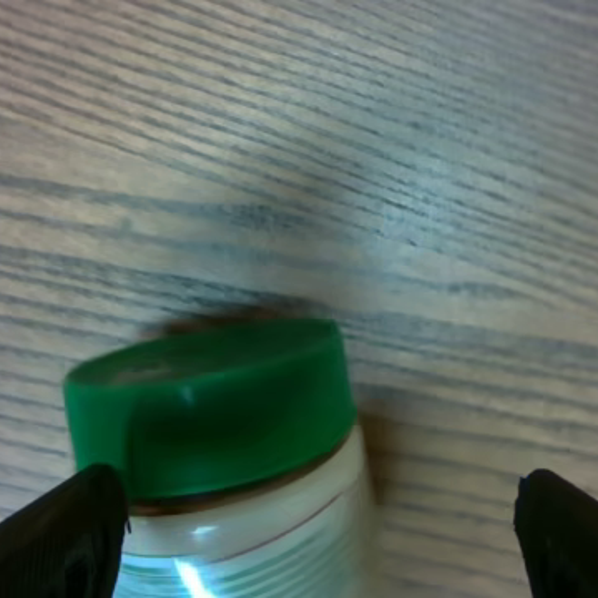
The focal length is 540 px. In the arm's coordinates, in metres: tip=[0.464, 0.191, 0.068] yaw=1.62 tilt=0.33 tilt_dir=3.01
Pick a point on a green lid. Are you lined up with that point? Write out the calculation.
Green lid: pixel (206, 409)
Where the gripper would land: (316, 430)
Error right in the image: about -0.024 m
Error up in the image: about 0.007 m
Image right, in the arm's axes = (cos(yaw), sin(yaw)) = (cos(1.62), sin(1.62)) = (-0.049, 0.999)
Image up, in the arm's axes = (-sin(yaw), cos(yaw)) = (-0.999, -0.049)
Move = error right * image right + error up * image up = -0.024 * (-0.049, 0.999) + 0.007 * (-0.999, -0.049) = (-0.006, -0.024) m
Goal = tip + move = (0.464, 0.191) + (-0.006, -0.024) = (0.458, 0.167) m
Distance to move = sqrt((-0.006)^2 + (-0.024)^2) = 0.025 m
Lined up (within 0.02 m)? 0.025 >= 0.02, so no
